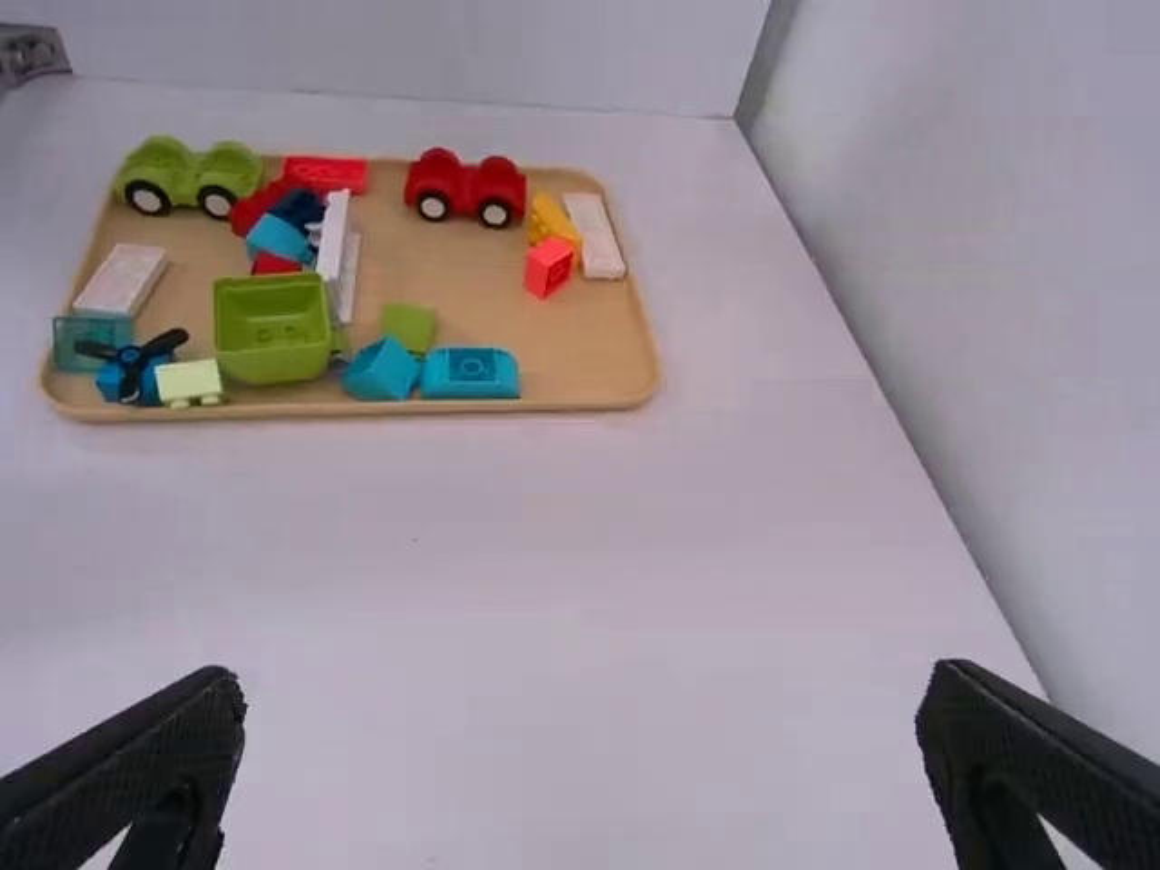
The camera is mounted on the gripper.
Question: Suppose you stand behind the camera facing the same way. Which shoulder, left or right, is the green plastic box at (272, 318) farther from?
Answer: Right

Question: Once the picture is rotated 180 degrees, which would have the smaller top-origin y pixel value, the red car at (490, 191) or the turquoise block at (457, 372)?
Answer: The turquoise block

Question: If you stood behind the camera looking the way it points, which hand would be on the side of the green plastic box at (272, 318): right or left?
Answer: Left

